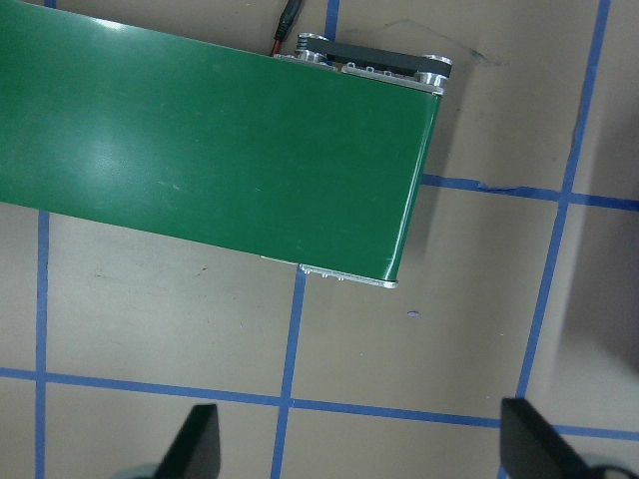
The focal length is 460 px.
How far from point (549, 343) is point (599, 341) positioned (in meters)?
0.051

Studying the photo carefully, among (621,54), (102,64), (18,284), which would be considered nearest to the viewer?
(102,64)

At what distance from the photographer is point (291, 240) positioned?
1.210 feet

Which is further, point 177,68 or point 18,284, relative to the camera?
point 18,284

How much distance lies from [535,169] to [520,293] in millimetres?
121

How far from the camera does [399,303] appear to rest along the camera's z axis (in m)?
0.450

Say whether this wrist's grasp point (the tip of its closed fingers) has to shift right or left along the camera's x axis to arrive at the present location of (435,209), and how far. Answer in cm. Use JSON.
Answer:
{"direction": "right", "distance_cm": 9.3}

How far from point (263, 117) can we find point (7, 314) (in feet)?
1.059

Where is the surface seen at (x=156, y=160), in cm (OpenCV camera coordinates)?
(-13.1, -5.9, 35.7)

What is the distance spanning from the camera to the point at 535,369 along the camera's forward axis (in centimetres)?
46.7

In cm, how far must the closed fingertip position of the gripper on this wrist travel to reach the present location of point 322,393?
32.3

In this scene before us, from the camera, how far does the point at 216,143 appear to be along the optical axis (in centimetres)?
35.4

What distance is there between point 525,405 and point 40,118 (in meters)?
0.377

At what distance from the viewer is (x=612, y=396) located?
0.475m

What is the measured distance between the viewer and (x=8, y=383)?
45.7 cm

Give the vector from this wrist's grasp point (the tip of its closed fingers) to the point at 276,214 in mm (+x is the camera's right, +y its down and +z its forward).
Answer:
(-50, -78, 205)

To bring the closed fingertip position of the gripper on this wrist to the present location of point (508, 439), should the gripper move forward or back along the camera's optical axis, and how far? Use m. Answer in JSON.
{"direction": "back", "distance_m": 0.021}

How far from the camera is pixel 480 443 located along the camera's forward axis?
1.578 feet

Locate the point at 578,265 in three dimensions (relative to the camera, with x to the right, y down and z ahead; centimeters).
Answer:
(24.6, 2.8, 44.7)

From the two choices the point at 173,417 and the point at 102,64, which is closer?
the point at 102,64

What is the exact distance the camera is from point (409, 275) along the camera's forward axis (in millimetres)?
445

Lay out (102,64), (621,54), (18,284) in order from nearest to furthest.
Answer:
(102,64) < (621,54) < (18,284)

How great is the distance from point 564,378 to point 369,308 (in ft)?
0.705

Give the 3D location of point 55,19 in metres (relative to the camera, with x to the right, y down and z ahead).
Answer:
(-0.198, -0.159, 0.335)

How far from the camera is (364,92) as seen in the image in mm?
346

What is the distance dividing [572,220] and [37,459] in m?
0.589

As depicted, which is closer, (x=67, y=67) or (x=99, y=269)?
(x=67, y=67)
